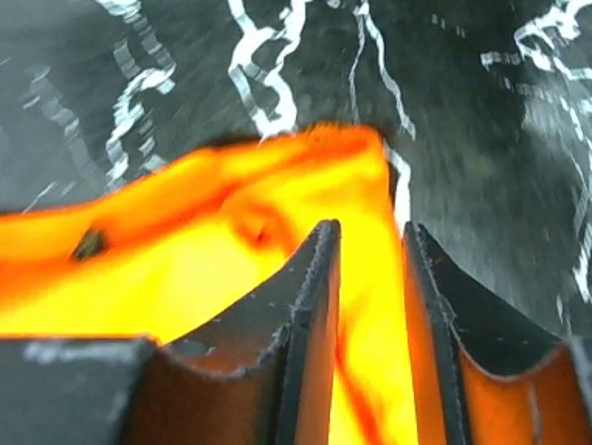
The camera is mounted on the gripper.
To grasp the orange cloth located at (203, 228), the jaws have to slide left.
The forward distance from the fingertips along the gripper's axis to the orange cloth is 3.8 centimetres.
